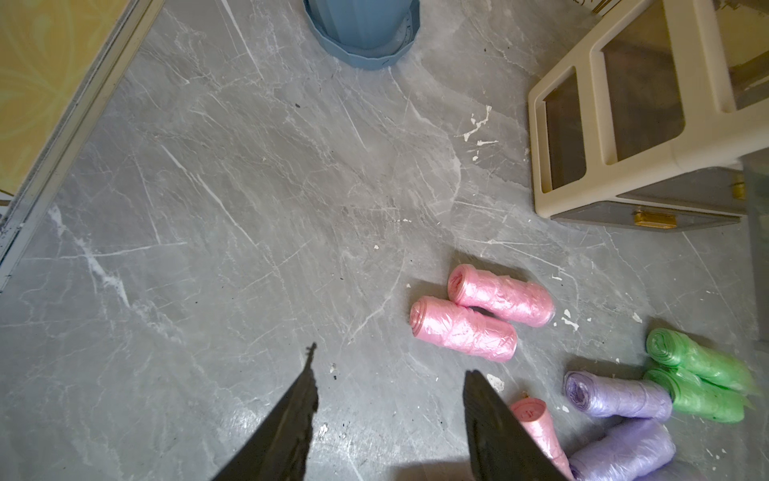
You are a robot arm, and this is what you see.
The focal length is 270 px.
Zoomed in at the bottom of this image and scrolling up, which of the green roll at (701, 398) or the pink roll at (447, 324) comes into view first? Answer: the green roll
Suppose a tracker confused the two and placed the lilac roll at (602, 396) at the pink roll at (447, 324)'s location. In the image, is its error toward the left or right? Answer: left
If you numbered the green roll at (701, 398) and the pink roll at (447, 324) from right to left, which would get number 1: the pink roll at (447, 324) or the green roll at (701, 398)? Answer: the green roll
